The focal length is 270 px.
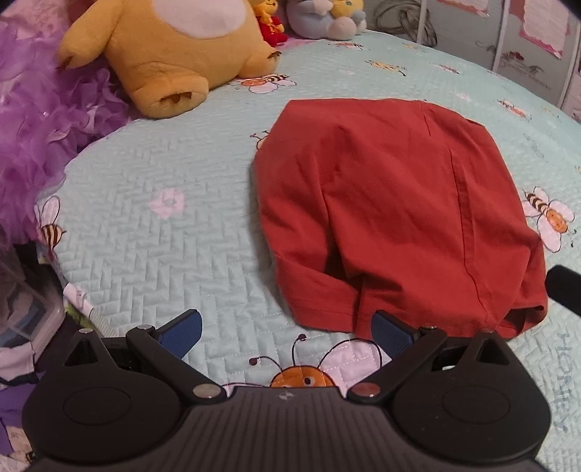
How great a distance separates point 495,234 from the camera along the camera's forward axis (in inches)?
9.27

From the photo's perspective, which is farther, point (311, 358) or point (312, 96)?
point (312, 96)

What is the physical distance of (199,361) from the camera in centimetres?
20.7

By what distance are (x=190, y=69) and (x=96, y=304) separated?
1.537ft

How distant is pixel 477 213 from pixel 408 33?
2297 millimetres

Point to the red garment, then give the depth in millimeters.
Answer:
[395,203], 236 millimeters

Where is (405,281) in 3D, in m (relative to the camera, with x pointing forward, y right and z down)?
(0.205, 0.098, 0.028)

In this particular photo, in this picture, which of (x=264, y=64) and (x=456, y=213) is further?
(x=264, y=64)

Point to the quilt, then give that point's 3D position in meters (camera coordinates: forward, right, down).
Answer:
[152,261], at (0.268, -0.144, 0.016)

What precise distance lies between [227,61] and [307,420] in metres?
0.644

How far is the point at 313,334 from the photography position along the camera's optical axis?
220mm

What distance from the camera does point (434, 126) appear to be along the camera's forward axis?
1.037 feet

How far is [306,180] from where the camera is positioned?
24.8 centimetres

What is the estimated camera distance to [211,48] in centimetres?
43.4

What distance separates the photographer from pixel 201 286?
0.825ft

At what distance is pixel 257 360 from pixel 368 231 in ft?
0.490

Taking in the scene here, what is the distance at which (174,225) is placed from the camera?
297 mm

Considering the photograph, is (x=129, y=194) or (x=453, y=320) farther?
(x=129, y=194)

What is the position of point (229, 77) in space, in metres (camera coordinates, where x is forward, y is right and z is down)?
(0.545, -0.135, -0.404)
